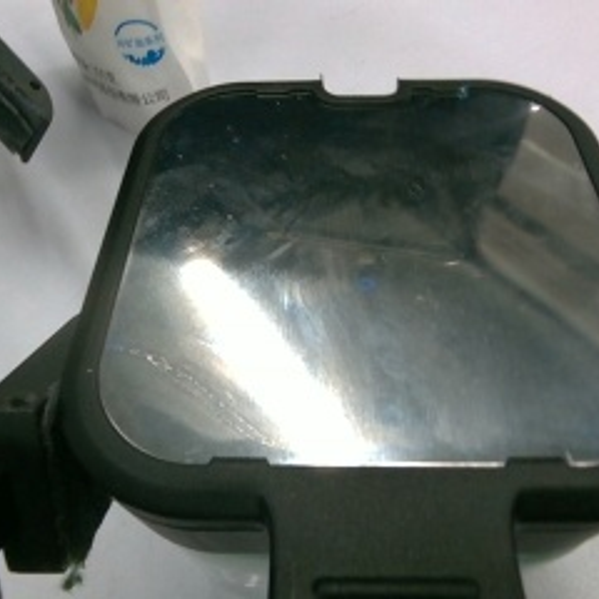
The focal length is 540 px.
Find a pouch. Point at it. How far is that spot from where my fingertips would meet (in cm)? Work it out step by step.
Where the fingertips would meet: pixel (356, 330), depth ≈ 11.2 cm
Pouch: pixel (128, 58), depth ≈ 20.3 cm
Ahead = object depth − fingertip depth = 20.3 − 11.2 = 9.1 cm
Right of the fingertips ≈ -7.8 cm
Down from the fingertips ≈ -9.7 cm
Distance = √(ahead² + right² + down²) = √(9.1² + (-7.8)² + (-9.7)²) = 15.4 cm
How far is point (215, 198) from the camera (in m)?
0.086
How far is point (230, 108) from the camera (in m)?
0.098
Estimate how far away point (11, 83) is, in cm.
15.6
